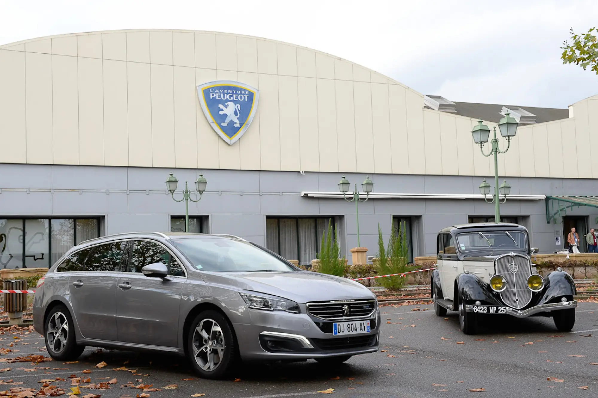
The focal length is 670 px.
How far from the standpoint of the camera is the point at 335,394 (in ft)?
19.7

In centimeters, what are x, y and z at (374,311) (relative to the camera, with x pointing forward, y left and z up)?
(702, -79, -117)

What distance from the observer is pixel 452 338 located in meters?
10.2

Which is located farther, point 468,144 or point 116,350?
point 468,144

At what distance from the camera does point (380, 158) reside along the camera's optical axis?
3791cm

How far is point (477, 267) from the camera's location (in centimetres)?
1150

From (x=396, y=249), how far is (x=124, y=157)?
641 inches

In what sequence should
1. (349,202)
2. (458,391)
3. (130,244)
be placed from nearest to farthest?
(458,391), (130,244), (349,202)

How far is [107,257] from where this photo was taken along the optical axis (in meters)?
8.35

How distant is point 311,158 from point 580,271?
15705mm

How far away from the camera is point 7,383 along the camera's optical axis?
6.93 metres

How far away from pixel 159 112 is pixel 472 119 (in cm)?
1879

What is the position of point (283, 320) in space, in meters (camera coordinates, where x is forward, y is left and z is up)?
(6.41, 0.15, -1.17)

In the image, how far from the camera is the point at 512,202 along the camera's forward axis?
41062 mm

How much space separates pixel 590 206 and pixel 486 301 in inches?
1328

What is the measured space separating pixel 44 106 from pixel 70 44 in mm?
3221

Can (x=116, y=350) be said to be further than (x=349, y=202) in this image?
No

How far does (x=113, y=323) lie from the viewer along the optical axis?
7.79m

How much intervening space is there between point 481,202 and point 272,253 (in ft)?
112

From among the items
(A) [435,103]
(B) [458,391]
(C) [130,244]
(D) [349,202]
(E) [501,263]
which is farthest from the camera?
(A) [435,103]

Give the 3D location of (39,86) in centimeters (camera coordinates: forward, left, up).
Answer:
(3086, 1193, 518)

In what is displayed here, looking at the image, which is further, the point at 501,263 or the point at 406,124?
the point at 406,124

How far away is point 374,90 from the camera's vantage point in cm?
3828
